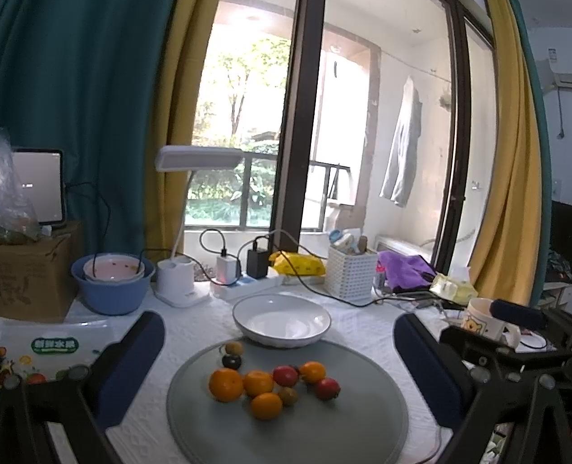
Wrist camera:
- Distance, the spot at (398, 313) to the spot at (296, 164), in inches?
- about 18.0 inches
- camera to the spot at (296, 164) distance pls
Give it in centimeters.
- about 72.8 centimeters
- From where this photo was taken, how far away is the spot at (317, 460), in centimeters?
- about 21.5 centimeters
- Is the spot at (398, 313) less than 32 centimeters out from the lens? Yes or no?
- no
